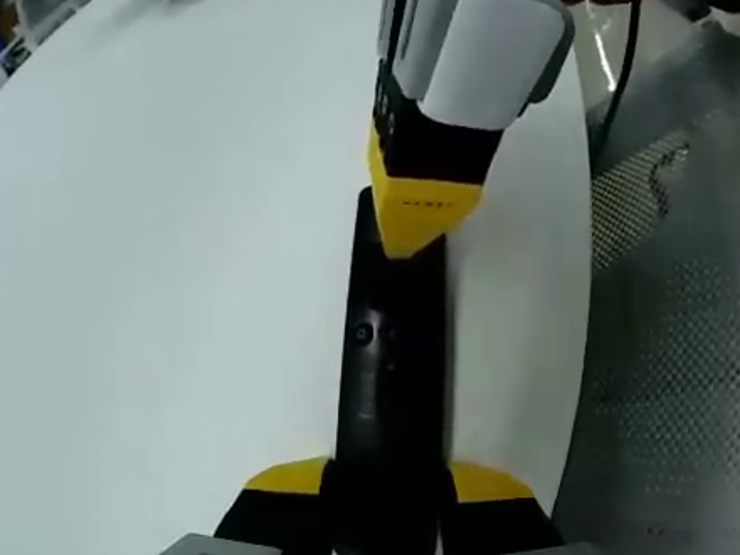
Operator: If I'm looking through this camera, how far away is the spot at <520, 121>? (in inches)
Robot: about 7.3 in
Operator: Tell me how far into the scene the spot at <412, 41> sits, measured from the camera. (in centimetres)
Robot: about 5.4 cm
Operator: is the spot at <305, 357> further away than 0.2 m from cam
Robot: no
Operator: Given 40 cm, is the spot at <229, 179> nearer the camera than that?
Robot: yes
